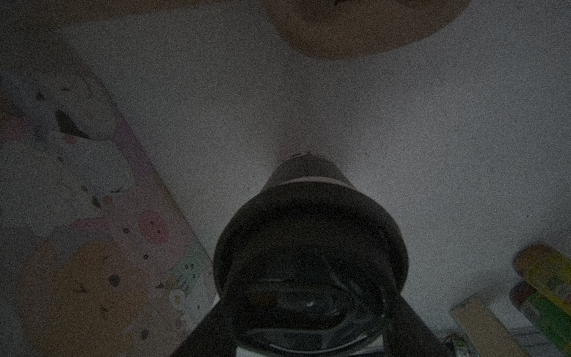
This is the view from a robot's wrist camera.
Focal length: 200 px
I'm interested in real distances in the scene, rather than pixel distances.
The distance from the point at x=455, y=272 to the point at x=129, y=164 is 35.0 cm.
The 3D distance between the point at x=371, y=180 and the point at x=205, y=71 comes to 16.5 cm.
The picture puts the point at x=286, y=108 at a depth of 16.6 cm.
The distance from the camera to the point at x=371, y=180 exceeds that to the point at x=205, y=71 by 3.8 cm.
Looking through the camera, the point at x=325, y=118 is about 17.0 cm away.
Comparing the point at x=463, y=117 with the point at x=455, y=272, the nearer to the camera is the point at x=463, y=117.
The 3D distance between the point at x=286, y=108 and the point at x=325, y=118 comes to 3.4 cm.
